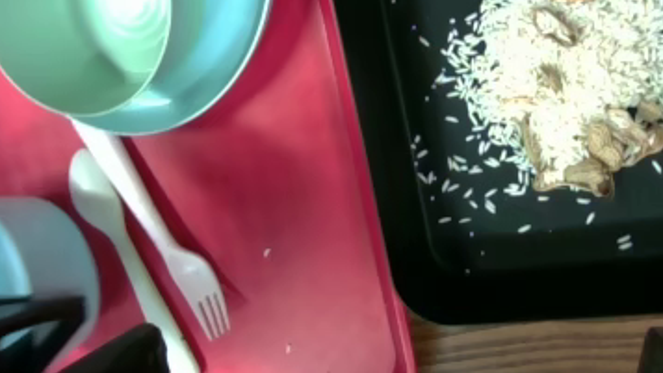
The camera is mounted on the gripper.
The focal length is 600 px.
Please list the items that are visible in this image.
Red tray, black tray, white fork, another white utensil, green and blue dishes, pale blue container, rice grains, brown pieces, wooden surface
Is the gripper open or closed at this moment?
The gripper appears to be open, with its dark fingers apart at the edges of the image.
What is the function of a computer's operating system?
An operating system manages a computer's hardware and provides services for the programs that run on it.
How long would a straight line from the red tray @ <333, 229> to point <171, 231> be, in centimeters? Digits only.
10.4
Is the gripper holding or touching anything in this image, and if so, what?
The gripper does not appear to be holding anything.
